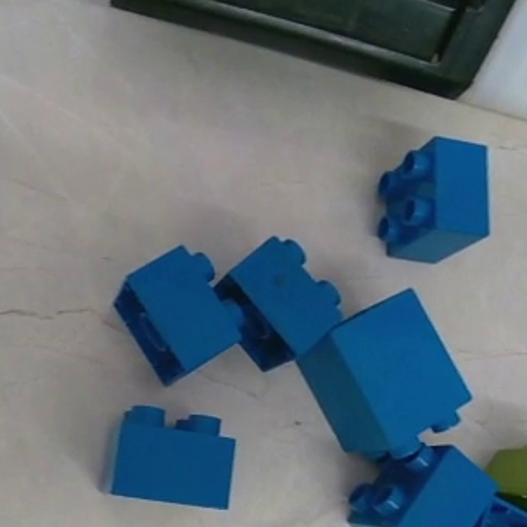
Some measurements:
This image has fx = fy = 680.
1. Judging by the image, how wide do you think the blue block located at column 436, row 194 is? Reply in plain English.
3.6 cm or so.
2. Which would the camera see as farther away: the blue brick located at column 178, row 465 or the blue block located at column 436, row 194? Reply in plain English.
The blue block is further away.
